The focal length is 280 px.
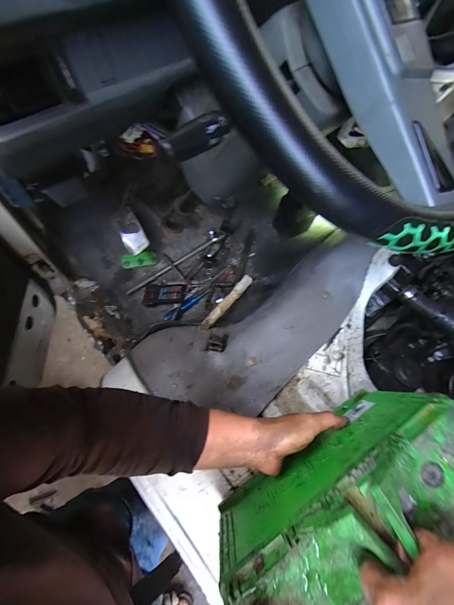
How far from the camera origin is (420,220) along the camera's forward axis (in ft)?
0.60

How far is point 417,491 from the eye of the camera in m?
0.26

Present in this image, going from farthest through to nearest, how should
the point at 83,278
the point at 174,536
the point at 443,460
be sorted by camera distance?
1. the point at 83,278
2. the point at 174,536
3. the point at 443,460

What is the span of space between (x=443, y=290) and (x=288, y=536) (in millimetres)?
649

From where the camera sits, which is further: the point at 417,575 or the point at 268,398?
the point at 268,398

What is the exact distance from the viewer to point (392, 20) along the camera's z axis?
0.21m

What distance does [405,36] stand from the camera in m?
0.22

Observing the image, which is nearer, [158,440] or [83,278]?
[158,440]

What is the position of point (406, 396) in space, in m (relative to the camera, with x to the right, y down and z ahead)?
(0.229, 0.120, 0.357)

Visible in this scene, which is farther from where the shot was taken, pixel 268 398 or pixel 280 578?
pixel 268 398

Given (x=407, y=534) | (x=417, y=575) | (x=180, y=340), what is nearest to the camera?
(x=417, y=575)

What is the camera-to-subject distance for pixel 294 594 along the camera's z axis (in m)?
0.24

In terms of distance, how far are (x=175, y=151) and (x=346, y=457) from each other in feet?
1.17

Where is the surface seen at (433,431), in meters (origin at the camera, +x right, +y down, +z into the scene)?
(0.207, 0.129, 0.280)

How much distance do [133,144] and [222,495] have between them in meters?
0.63

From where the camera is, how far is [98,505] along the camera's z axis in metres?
0.44

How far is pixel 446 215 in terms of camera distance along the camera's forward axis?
0.20 meters

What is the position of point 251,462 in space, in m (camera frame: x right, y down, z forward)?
(0.032, 0.205, 0.358)

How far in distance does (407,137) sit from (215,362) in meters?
0.45

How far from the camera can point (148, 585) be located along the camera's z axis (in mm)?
395

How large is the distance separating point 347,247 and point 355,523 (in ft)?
1.77

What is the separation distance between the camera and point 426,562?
8.05 inches

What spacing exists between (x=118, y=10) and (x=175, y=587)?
4.724 feet
